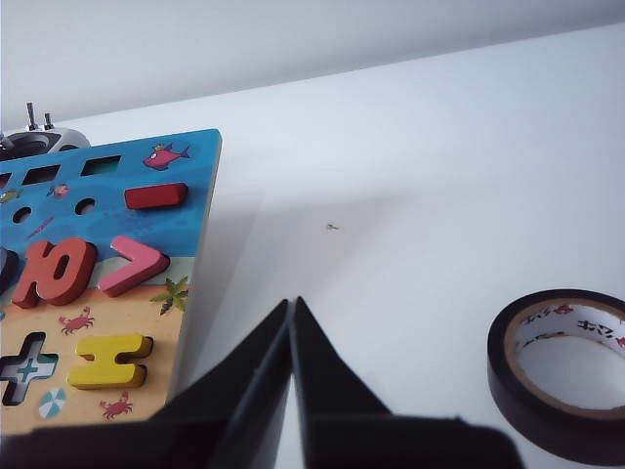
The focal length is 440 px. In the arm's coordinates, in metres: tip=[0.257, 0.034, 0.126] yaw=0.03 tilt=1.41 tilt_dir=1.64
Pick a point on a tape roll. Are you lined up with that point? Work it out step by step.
Tape roll: at (578, 434)
Spot straight below the gripper: (330, 438)
Gap right in the picture ≈ 0.083 m
Gap up in the picture ≈ -0.017 m
Picture right, in the arm's axes = (cos(yaw), sin(yaw)) = (cos(0.03), sin(0.03)) = (1.000, 0.030)
Picture up, in the arm's axes = (-sin(yaw), cos(yaw)) = (-0.030, 1.000)
Move = gap right · picture right + gap up · picture up = 0.083 · (1.000, 0.030) + (-0.017) · (-0.030, 1.000) = (0.084, -0.015) m
Target = tip + move = (0.257, 0.034) + (0.084, -0.015) = (0.341, 0.019) m
Length of the move = √(0.084² + (-0.015)²) = 0.085 m
Lined up (within 0.02 m)? 0.085 ≥ 0.02, so no
